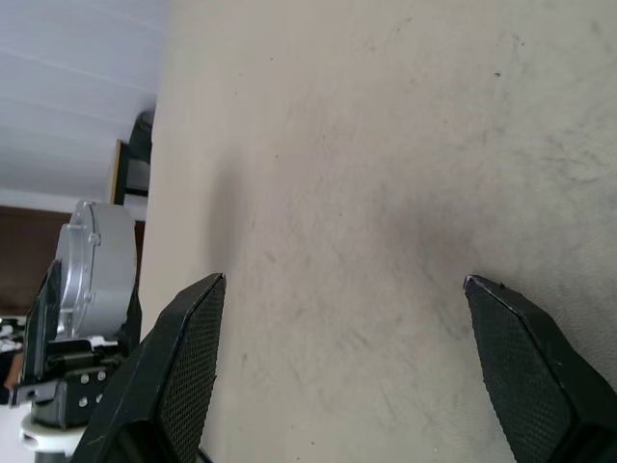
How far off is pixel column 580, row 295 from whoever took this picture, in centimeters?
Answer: 8.3cm
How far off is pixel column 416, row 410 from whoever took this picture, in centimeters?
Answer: 11.0cm
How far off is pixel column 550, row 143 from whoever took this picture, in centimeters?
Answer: 8.9cm
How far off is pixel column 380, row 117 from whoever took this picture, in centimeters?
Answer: 13.9cm
